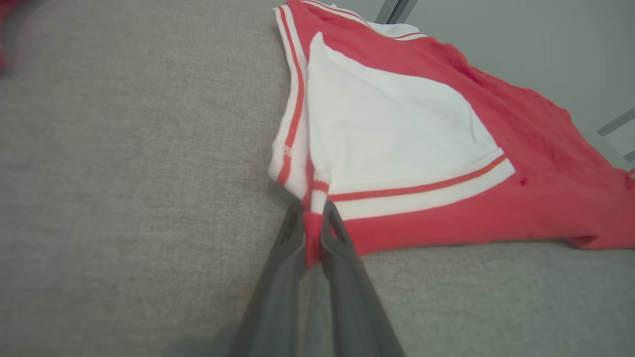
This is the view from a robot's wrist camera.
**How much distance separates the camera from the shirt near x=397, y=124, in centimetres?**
Approx. 14.2 centimetres.

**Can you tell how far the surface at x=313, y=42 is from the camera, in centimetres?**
Approx. 16.2 centimetres.

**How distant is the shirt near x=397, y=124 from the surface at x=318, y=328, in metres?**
Approx. 0.114 metres.

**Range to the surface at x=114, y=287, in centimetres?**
Approx. 7.3 centimetres.

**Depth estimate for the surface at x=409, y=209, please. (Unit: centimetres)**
Approx. 11.6 centimetres.

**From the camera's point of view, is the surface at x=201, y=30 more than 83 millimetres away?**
Yes.

